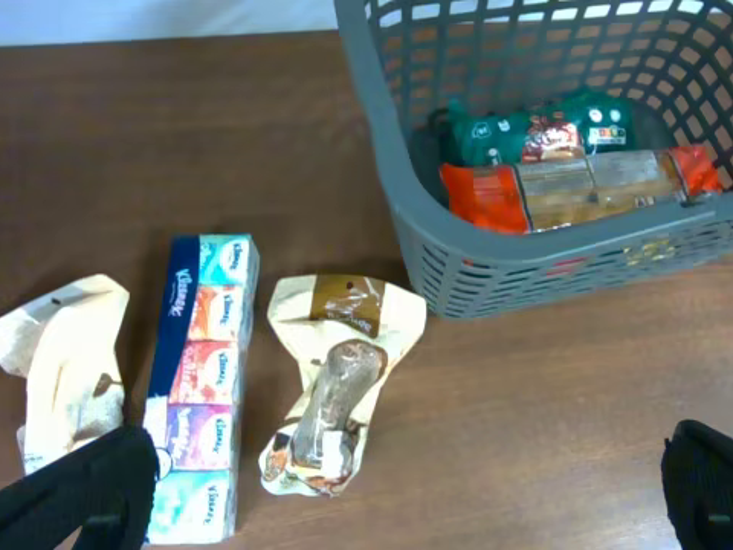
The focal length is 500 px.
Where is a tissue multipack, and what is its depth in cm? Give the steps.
Location: (203, 382)
Edge pixels: (148, 384), (242, 393)
Size in pixels = √((242 − 148)² + (393 − 384)²) = 94 px
Physical size ≈ 7.8 cm
Depth = focal length × physical size / size in pixels = 500 × 7.8 / 94 = 41.5 cm
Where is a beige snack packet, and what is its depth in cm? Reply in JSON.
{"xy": [333, 382], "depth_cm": 44.7}
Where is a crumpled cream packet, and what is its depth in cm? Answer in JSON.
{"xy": [58, 367], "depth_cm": 41.8}
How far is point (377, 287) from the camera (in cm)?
47.7
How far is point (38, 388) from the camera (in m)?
0.406
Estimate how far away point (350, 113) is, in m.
0.616
